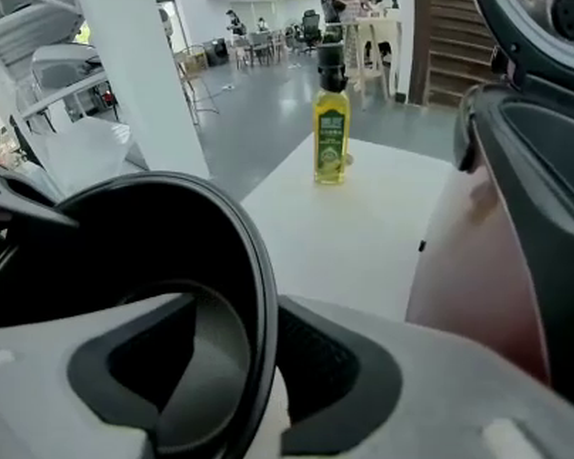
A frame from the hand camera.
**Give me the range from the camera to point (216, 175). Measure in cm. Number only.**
131.6

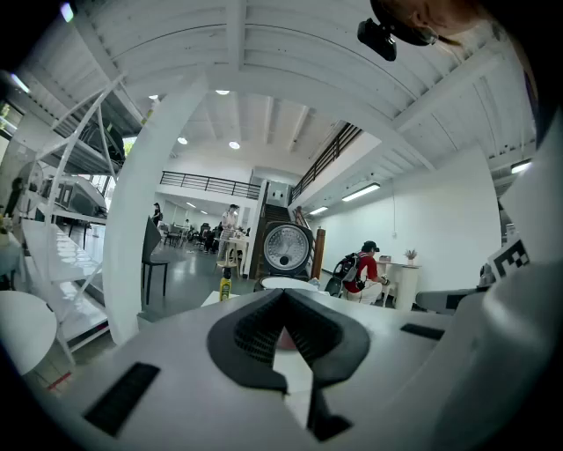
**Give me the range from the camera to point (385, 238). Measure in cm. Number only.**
243.7

